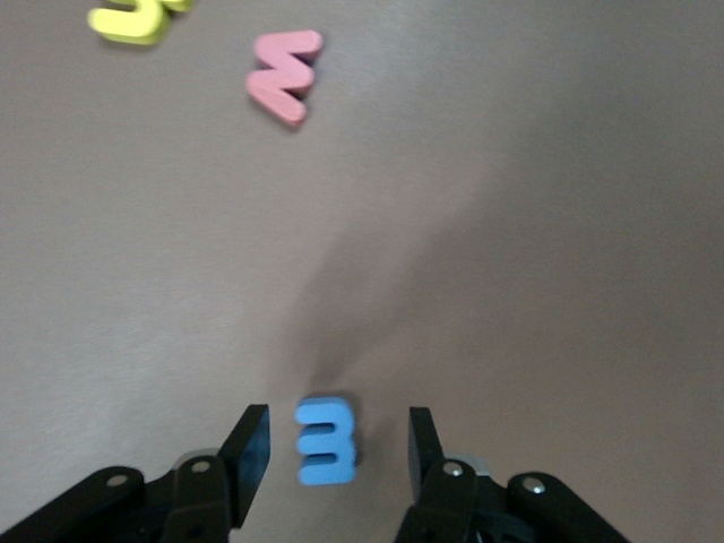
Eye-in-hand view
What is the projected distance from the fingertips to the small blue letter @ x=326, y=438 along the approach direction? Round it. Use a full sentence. Depth-wise, along the approach, the small blue letter @ x=326, y=438 lies in front of the fingers by 0.02 m.
